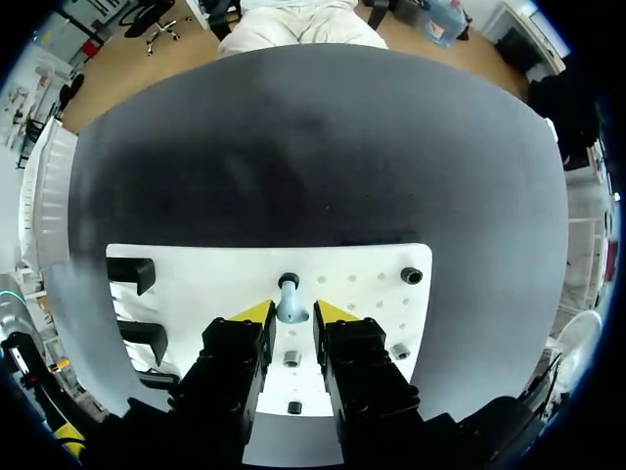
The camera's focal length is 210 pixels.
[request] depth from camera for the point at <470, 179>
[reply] 5 inches
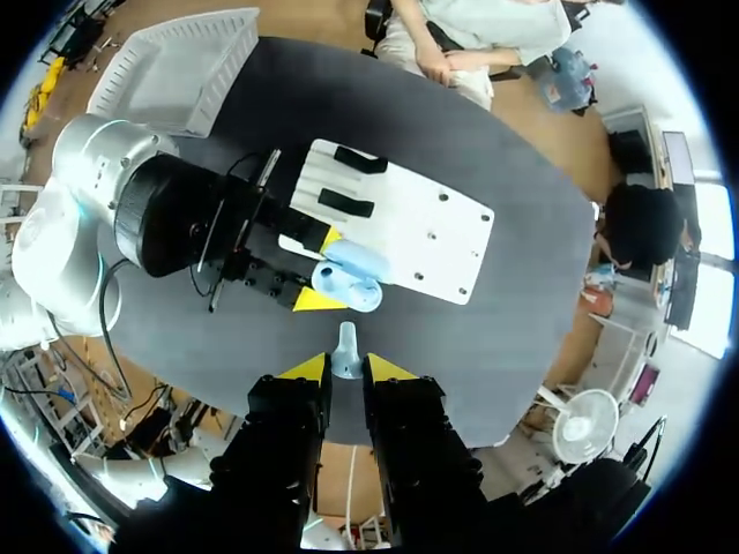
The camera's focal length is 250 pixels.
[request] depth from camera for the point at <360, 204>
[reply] 12 inches
